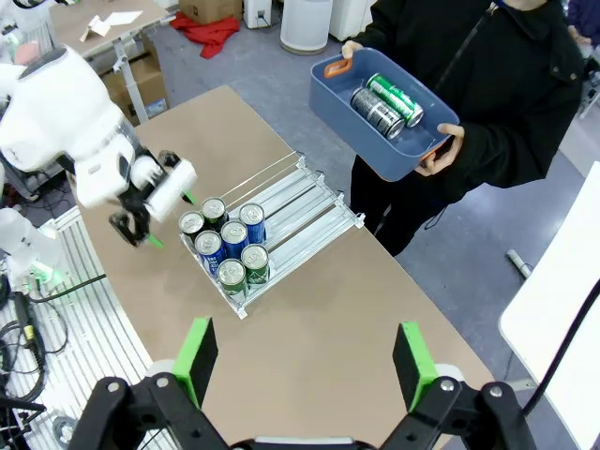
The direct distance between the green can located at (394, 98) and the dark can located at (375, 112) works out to 0.2ft.
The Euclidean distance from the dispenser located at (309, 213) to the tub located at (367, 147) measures 0.9ft.
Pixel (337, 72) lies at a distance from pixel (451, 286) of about 4.9ft.
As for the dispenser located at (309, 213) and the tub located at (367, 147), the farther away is the dispenser.
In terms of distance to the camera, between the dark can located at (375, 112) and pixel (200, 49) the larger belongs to pixel (200, 49).
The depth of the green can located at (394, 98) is 2.1ft.
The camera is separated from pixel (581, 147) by 7.7ft.
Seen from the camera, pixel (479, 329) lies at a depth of 5.5ft.
